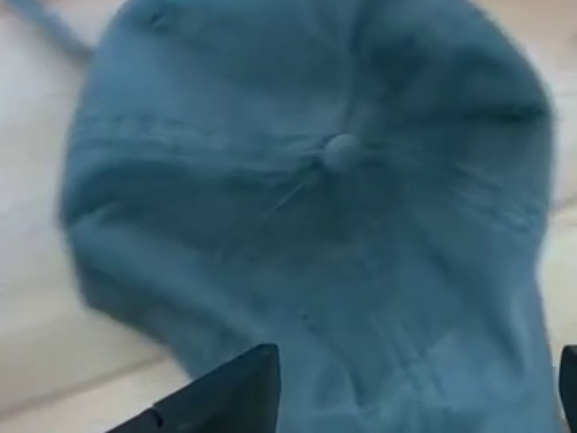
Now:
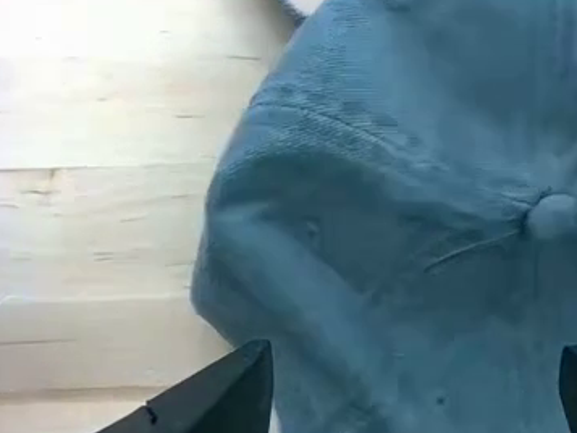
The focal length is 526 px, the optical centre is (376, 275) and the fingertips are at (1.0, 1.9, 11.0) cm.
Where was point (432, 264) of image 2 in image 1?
[268, 215]
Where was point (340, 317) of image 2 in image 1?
[199, 277]
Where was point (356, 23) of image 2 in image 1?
[130, 50]
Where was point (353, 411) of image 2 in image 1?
[228, 344]
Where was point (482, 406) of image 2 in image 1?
[338, 312]
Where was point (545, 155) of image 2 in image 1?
[319, 110]
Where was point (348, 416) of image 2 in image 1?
[226, 349]
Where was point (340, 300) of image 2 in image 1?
[196, 265]
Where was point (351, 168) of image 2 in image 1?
[159, 165]
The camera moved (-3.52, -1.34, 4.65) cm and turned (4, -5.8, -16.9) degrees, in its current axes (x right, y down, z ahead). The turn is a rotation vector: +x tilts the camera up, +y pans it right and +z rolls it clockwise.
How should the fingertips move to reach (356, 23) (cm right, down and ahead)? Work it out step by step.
In image 1: (130, 50)
Lens distortion: small
Corrected for the turn = (130, 50) rotated by (-4, 5.8, 16.9) degrees = (262, 49)
Parallax in x = 262 - 356 = -94 px
Pixels from centre = 262 - 376 = -114 px
Depth = (focal length * move right - pixels from centre * move ahead) / parallax = (526 * (-3.52) - (-114) * 4.65) / (-94) = (-1851.52 - (-530.1)) / (-94) = -1321.42 / (-94) = 14.1 cm
Right of the camera = (x - centre x) * depth / focal length = (356 - 376) * 14.1 / 526 = -0.5 cm
Down from the camera = (y - centre y) * depth / focal length = (23 - 275) * 14.1 / 526 = -6.8 cm
Offset = (right, down, depth) - fingertips = (-0.5, -6.8, 14.1) - (1.0, 1.9, 11.0) = (-1.5, -8.7, 3.1) cm
Between the fingers? no
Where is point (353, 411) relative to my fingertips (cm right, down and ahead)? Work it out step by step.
In image 1: (228, 344)
Lens distortion: small
Corrected for the turn = (228, 344) rotated by (-4, 5.8, 16.9) degrees = (264, 341)
Parallax in x = 264 - 353 = -89 px
Pixels from centre = 264 - 376 = -112 px
Depth = (focal length * move right - pixels from centre * move ahead) / parallax = (526 * (-3.52) - (-112) * 4.65) / (-89) = (-1851.52 - (-520.8)) / (-89) = -1330.72 / (-89) = 15.0 cm
Right of the camera = (x - centre x) * depth / focal length = (353 - 376) * 15.0 / 526 = -0.7 cm
Down from the camera = (y - centre y) * depth / focal length = (411 - 275) * 15.0 / 526 = 3.9 cm
Offset = (right, down, depth) - fingertips = (-0.7, 3.9, 15.0) - (1.0, 1.9, 11.0) = (-1.7, 2.0, 4.0) cm
Between the fingers? no
